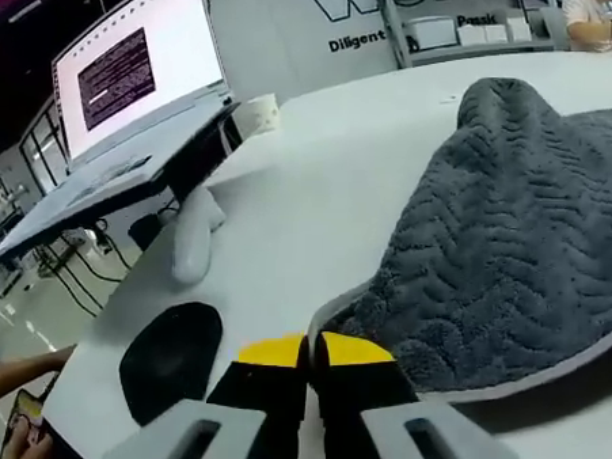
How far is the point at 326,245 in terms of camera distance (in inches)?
9.33

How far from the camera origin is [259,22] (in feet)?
7.048

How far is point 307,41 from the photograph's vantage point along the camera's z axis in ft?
7.417

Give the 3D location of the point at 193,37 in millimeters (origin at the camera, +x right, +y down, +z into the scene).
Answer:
(-159, -262, 310)

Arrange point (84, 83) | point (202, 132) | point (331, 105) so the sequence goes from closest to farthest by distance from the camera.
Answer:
point (202, 132) < point (84, 83) < point (331, 105)

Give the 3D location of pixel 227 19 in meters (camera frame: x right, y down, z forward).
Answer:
(-0.762, -1.964, 2.108)

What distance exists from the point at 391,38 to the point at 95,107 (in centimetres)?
259.8

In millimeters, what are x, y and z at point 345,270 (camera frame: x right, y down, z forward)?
(28, 30, 205)

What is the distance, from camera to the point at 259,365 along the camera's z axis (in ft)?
0.273

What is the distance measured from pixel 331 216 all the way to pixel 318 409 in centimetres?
17.8

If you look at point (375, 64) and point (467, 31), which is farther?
point (375, 64)

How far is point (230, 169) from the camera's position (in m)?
0.512

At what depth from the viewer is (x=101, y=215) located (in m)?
0.169

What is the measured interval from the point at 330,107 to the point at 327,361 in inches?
26.35

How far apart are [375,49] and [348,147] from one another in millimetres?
2455

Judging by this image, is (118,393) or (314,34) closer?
(118,393)

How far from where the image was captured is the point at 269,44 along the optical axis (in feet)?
7.451

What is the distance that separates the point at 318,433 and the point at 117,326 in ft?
0.739

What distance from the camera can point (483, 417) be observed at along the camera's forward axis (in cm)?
9.3

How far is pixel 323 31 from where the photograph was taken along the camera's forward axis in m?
2.198

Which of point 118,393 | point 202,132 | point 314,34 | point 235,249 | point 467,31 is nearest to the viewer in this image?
point 118,393

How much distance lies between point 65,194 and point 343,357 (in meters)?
0.302

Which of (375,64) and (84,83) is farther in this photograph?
(375,64)
